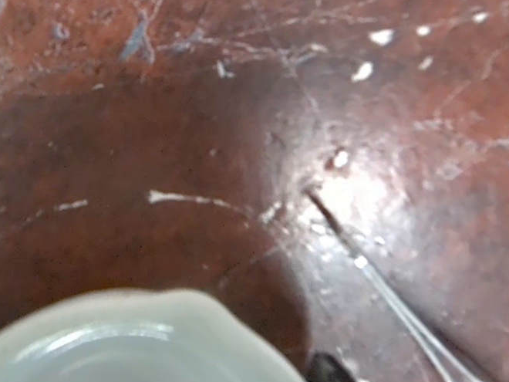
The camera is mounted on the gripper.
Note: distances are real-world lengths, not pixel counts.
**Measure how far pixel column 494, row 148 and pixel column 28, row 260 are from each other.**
About 3.3 in

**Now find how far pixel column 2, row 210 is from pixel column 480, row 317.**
About 3.6 in

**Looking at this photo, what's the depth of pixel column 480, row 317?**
About 4.5 in

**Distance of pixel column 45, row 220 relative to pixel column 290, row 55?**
About 2.0 in

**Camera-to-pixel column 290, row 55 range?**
About 3.5 in

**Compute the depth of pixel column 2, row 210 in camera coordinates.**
About 3.4 in

